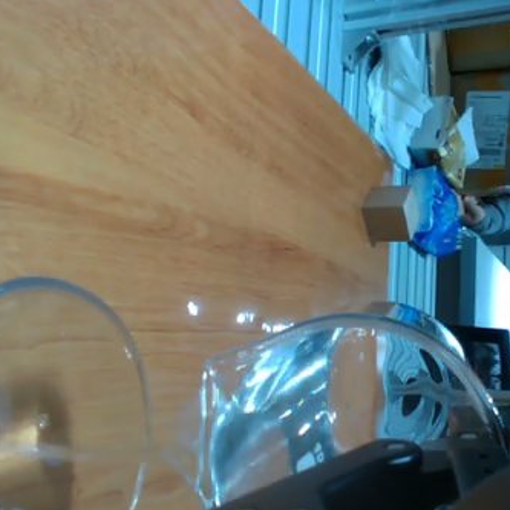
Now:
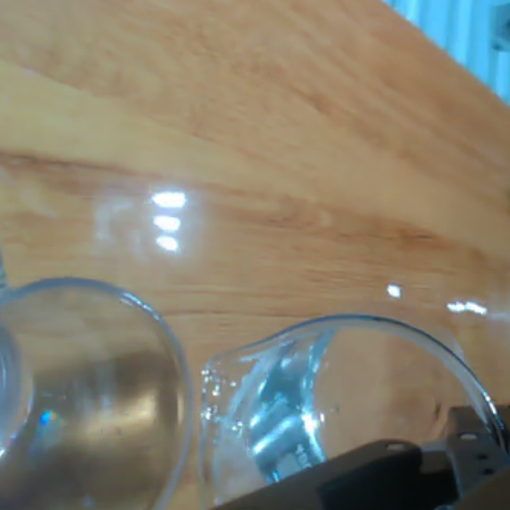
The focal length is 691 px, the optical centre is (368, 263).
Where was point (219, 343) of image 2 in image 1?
[98, 362]
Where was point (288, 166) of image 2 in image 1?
[165, 173]
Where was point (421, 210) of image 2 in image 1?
[285, 222]
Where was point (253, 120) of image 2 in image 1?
[132, 123]
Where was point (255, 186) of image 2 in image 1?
[133, 193]
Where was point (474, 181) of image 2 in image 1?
[328, 195]
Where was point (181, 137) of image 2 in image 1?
[60, 137]
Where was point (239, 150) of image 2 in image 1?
[118, 155]
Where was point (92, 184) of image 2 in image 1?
out of view
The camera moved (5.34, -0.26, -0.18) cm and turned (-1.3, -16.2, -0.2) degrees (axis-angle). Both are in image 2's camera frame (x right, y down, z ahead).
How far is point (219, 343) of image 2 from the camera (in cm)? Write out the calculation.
In image 1: (98, 362)
Lens distortion: small
Without the rotation = (98, 362) rotated by (1.3, 16.2, 0.2) degrees = (306, 340)
Disparity in x = 306 - 219 = 87 px
Pixels from centre = 306 - 368 = -62 px
Depth = (focal length * move right - pixels from centre * move ahead) / disparity = (691 * 5.34 - (-62) * (-0.18)) / 87 = (3689.94 - 11.16) / 87 = 3678.78 / 87 = 42.3 cm
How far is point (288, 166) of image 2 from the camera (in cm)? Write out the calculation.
In image 1: (165, 173)
Lens distortion: small
Without the rotation = (165, 173) rotated by (1.3, 16.2, 0.2) degrees = (366, 161)
Disparity in x = 366 - 288 = 78 px
Pixels from centre = 366 - 368 = -2 px
Depth = (focal length * move right - pixels from centre * move ahead) / disparity = (691 * 5.34 - (-2) * (-0.18)) / 78 = (3689.94 - 0.36) / 78 = 3689.58 / 78 = 47.3 cm
